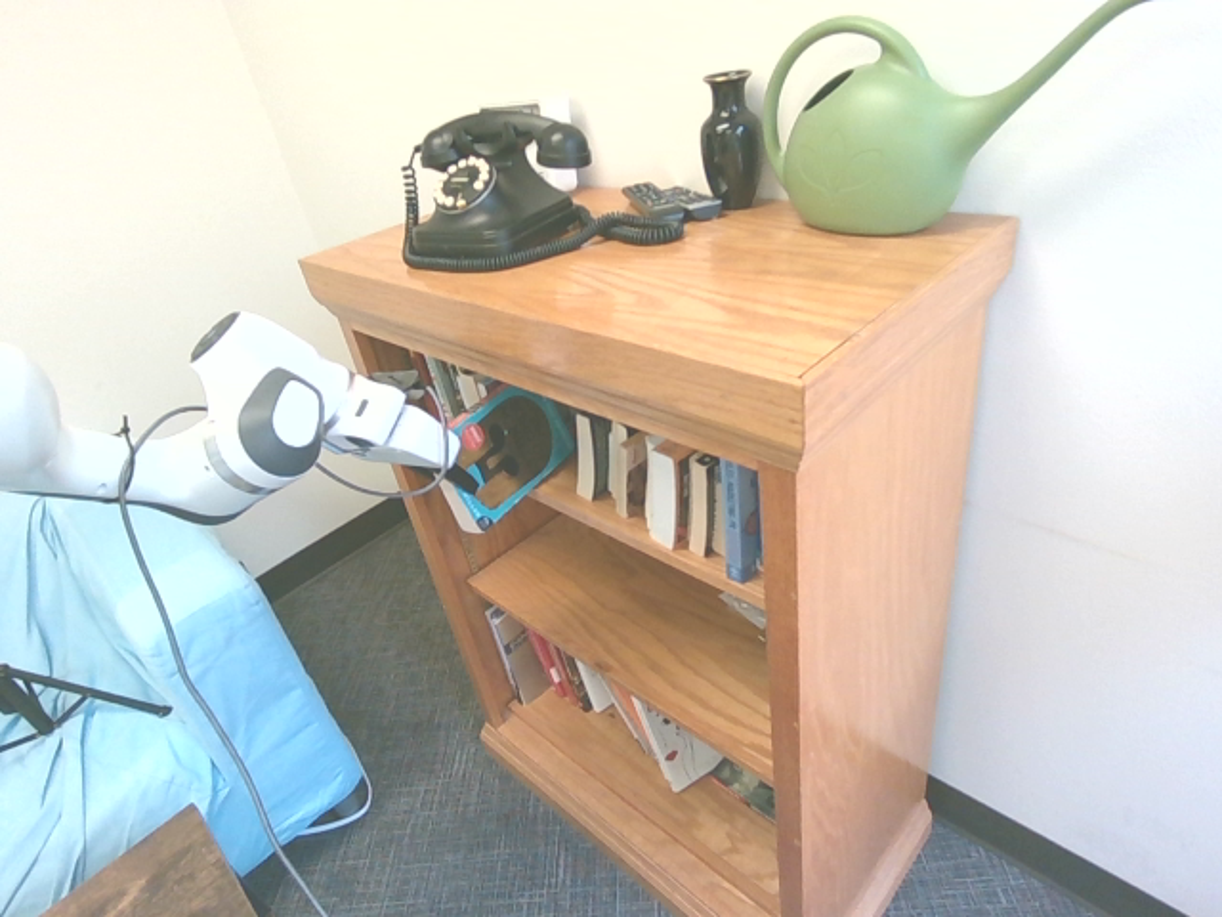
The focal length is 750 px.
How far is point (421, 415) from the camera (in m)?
0.798
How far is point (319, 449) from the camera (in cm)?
72.7
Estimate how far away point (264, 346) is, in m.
0.725
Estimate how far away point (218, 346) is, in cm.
70.2
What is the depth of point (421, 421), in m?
0.797
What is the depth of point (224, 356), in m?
0.703
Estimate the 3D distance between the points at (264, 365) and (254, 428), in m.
0.076
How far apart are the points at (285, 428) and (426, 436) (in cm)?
14.9
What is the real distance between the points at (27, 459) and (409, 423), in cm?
32.9
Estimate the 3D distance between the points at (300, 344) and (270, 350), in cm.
3.8
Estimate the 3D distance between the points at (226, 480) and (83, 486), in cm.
11.0
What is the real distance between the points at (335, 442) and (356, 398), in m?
0.052
